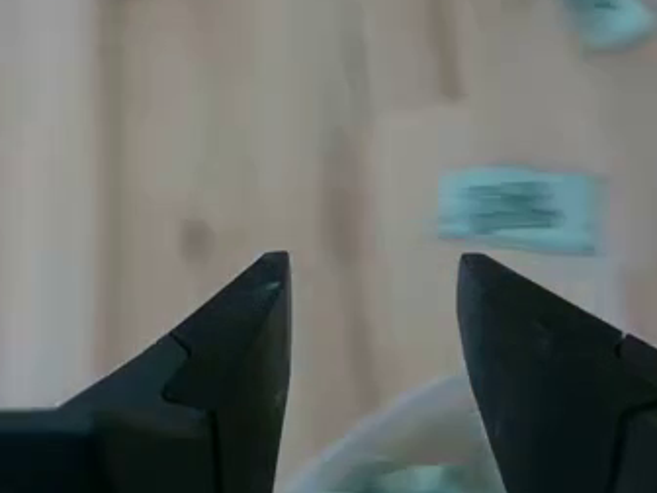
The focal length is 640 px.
To aim the arm at the green packet near 614,20, jog it 0.114 metres right and 0.024 metres up.
The fingertips would come level with the green packet near 614,20 after a forward move of 0.175 metres.
